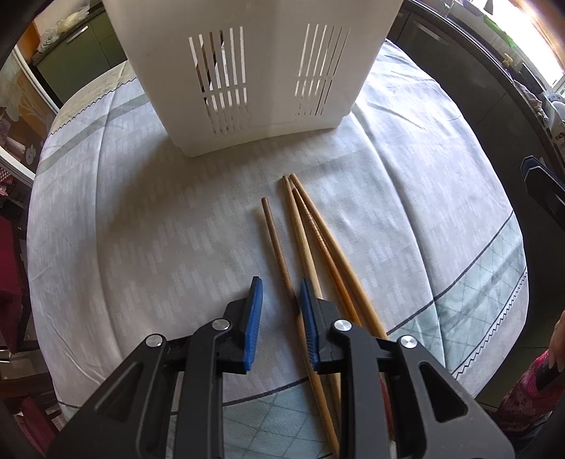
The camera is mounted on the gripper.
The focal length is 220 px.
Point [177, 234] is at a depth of thirteen centimetres.
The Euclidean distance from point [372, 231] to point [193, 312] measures thirteen centimetres.
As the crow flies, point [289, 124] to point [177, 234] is eleven centimetres.
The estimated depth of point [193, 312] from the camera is twelve centimetres.
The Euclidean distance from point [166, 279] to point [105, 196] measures nine centimetres.
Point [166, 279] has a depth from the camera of thirteen centimetres.
